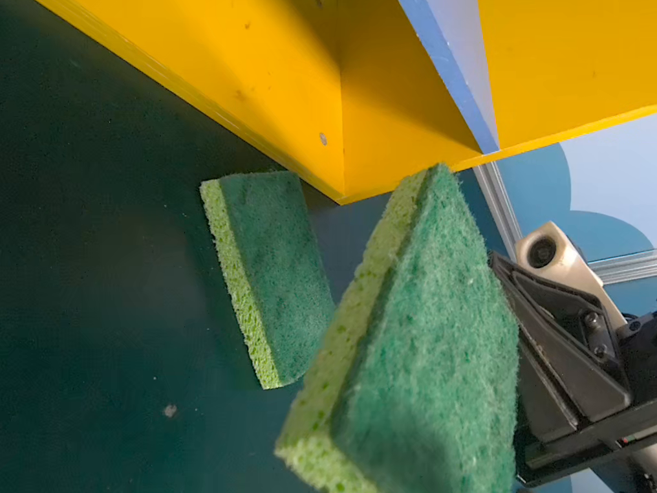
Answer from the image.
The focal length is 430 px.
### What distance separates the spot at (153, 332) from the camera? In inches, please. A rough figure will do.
about 9 in

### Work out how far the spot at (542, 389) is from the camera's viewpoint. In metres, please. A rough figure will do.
about 0.16 m

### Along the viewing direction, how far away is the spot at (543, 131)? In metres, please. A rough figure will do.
about 0.28 m

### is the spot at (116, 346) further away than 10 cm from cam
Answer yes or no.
yes

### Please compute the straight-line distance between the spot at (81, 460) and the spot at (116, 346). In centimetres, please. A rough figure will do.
about 4 cm

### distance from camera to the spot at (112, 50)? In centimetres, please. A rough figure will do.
about 23 cm

